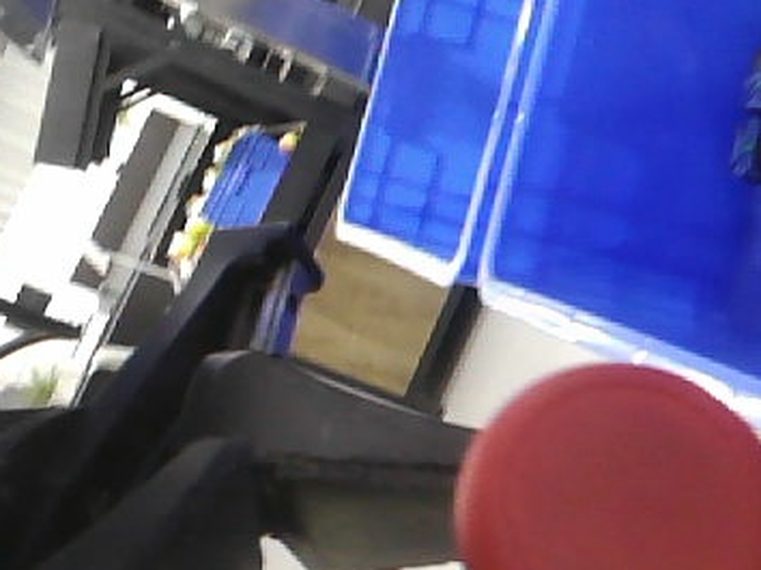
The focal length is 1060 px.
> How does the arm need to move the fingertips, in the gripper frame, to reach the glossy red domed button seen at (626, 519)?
right: 9 mm, then down: 0 mm, then back: 2 mm
